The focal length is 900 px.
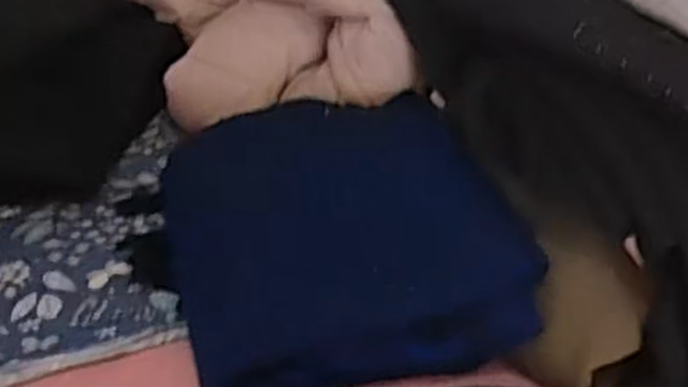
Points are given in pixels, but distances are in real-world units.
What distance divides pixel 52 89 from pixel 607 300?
15.27 inches

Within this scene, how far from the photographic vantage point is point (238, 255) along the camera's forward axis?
0.475 meters

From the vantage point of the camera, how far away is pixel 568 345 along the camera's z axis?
421 millimetres

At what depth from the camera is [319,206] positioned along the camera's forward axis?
490 mm

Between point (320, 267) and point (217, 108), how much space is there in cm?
18.6

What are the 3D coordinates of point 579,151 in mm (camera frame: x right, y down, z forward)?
(113, -20, 432)

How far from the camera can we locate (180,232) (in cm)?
50.7

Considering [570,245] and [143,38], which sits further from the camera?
[143,38]

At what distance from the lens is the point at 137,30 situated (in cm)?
67.9

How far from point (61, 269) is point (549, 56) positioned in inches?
11.82

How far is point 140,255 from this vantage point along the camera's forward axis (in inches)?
20.99

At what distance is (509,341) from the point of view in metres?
0.437

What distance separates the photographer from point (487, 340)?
43.6cm

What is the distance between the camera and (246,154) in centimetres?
52.5

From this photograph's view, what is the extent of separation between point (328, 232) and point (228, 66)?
18.5 centimetres

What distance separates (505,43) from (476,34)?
2.3cm

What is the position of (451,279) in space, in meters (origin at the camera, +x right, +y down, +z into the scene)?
(0.054, 0.043, 0.446)

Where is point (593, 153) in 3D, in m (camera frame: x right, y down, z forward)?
(0.119, -0.019, 0.425)

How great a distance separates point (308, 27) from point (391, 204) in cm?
19.2

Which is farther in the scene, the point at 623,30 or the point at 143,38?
the point at 143,38

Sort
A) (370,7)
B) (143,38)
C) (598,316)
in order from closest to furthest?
(598,316) < (370,7) < (143,38)

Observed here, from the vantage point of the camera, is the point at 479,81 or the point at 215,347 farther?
the point at 479,81

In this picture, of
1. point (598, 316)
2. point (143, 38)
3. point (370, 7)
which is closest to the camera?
point (598, 316)
